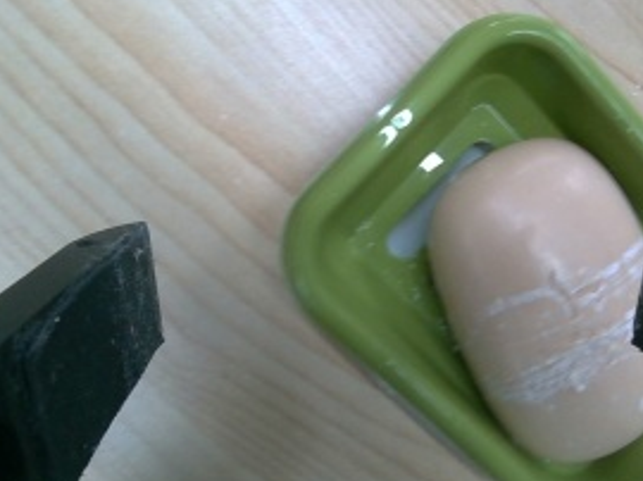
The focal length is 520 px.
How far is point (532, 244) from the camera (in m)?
0.13
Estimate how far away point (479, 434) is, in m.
0.13
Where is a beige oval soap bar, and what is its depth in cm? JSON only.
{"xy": [534, 234], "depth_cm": 13.1}
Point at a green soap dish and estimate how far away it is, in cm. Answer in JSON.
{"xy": [510, 86], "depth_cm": 14.7}
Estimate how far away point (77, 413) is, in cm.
6.6
